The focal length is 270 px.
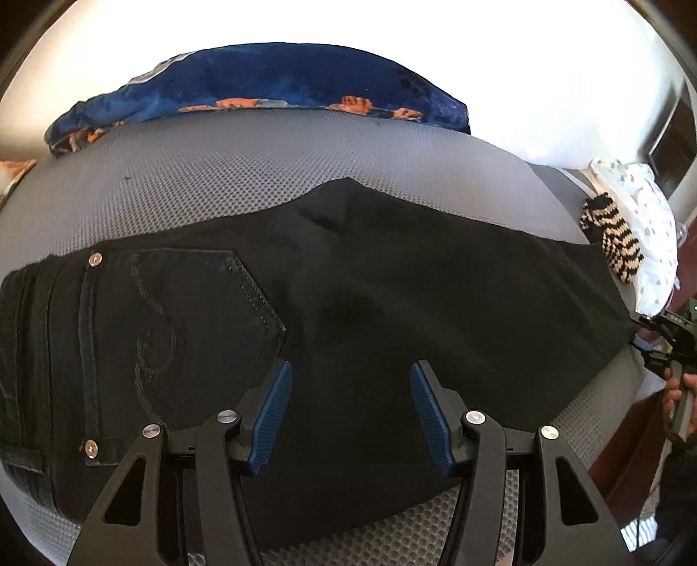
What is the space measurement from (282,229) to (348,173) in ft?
0.390

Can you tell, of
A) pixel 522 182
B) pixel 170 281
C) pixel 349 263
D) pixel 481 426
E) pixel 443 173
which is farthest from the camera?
pixel 522 182

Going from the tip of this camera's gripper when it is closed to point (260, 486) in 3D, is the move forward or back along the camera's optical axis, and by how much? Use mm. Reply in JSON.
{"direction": "back", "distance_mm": 31}

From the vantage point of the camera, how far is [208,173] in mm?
219

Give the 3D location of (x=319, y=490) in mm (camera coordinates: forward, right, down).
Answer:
(105, -13, 95)

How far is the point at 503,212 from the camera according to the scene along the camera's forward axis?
30.6 centimetres

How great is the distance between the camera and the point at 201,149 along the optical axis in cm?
24.2

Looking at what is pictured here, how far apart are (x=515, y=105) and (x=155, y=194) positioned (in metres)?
0.747

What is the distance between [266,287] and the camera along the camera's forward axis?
0.160 meters

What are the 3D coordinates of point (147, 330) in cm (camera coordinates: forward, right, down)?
(12.3, -11.6, 2.1)

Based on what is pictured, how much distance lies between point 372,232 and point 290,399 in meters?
0.139

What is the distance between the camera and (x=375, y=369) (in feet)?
0.488

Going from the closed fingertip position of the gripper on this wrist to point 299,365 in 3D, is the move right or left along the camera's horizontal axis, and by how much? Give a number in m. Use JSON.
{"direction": "left", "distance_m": 0.026}

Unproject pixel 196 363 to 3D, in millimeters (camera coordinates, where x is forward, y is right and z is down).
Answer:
(125, -81, 37)

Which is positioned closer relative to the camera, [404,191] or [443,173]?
[404,191]

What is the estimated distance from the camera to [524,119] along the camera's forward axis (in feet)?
1.569

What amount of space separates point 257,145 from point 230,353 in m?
0.242

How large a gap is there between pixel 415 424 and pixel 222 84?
457 mm

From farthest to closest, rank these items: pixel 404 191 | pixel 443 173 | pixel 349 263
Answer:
pixel 443 173 > pixel 404 191 > pixel 349 263

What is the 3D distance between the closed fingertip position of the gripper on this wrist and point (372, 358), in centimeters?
2.7

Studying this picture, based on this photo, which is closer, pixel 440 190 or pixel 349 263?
pixel 349 263

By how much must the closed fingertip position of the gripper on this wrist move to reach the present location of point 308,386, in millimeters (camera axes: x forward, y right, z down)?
(5, -20, 14)

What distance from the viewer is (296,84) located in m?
0.307

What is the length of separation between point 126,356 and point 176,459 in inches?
3.64

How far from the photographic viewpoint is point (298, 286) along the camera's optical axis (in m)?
0.167

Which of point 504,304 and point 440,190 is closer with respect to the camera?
point 504,304

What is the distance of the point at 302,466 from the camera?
0.110m
